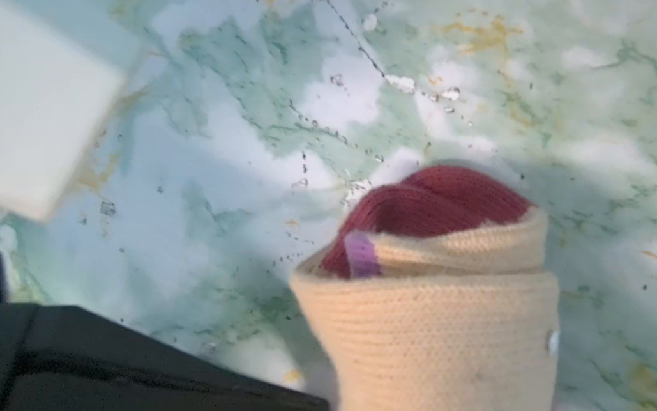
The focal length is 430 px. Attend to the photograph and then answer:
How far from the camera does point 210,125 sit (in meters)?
0.183

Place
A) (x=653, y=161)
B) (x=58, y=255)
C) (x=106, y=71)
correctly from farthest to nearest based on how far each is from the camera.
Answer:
(x=58, y=255)
(x=653, y=161)
(x=106, y=71)

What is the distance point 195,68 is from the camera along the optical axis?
7.41 inches

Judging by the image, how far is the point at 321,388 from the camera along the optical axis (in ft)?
0.489

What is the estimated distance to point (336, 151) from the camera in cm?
15.1

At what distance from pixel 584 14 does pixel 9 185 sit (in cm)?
12.8

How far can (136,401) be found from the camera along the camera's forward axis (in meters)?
0.112

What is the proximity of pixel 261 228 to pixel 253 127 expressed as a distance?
1.37 inches

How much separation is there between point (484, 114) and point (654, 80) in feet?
0.149

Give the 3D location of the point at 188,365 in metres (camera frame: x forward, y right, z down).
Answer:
(0.127, -0.037, 0.042)

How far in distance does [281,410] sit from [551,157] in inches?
4.11

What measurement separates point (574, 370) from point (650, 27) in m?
0.089

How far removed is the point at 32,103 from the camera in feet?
0.242

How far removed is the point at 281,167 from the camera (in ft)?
0.536

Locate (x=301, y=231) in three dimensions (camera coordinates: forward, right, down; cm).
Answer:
(15.7, -0.8, 0.9)

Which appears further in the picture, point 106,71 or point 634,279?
point 634,279

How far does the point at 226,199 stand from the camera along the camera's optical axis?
177 millimetres

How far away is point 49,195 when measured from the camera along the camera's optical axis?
0.259 ft

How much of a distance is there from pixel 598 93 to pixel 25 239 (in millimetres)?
256

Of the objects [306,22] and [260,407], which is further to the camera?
[306,22]

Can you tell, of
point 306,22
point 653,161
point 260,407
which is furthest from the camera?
point 306,22

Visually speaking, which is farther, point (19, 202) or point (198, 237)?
point (198, 237)

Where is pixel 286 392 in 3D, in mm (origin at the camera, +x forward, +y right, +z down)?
(134, -12, 54)
